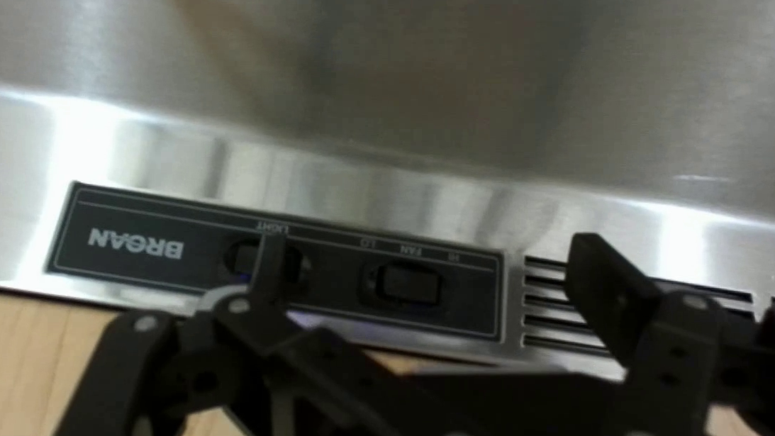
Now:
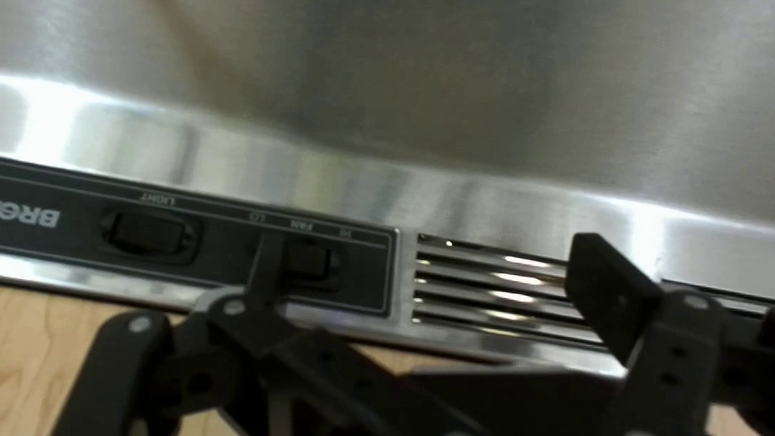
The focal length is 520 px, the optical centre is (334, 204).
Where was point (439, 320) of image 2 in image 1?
[551, 343]
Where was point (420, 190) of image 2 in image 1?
[521, 210]
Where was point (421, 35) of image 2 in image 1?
[544, 68]
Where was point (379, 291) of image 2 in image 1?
[490, 315]
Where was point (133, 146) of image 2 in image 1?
[244, 174]
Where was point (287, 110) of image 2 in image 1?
[394, 135]
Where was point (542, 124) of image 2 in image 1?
[658, 147]
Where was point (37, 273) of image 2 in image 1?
[168, 304]
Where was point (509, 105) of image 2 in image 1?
[626, 130]
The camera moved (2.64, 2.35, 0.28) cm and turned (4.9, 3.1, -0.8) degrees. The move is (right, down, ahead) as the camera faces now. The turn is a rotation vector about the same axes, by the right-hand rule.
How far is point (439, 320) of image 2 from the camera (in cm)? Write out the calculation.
In image 1: (551, 343)
Lens distortion: small
With the camera's turn undone = (551, 343) rotated by (-4.9, -3.1, 0.8) degrees = (522, 391)
Disparity in x = 522 - 439 = 83 px
Pixels from centre = 522 - 334 = 188 px
Depth = (focal length * move right - pixels from centre * move ahead) / disparity = (520 * 2.64 - 188 * 0.28) / 83 = (1372.8 - 52.64) / 83 = 1320.16 / 83 = 15.9 cm
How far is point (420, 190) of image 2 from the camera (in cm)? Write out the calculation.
In image 1: (521, 210)
Lens distortion: small
With the camera's turn undone = (521, 210) rotated by (-4.9, -3.1, 0.8) degrees = (490, 257)
Disparity in x = 490 - 420 = 70 px
Pixels from centre = 490 - 334 = 156 px
Depth = (focal length * move right - pixels from centre * move ahead) / disparity = (520 * 2.64 - 156 * 0.28) / 70 = (1372.8 - 43.68) / 70 = 1329.12 / 70 = 19.0 cm
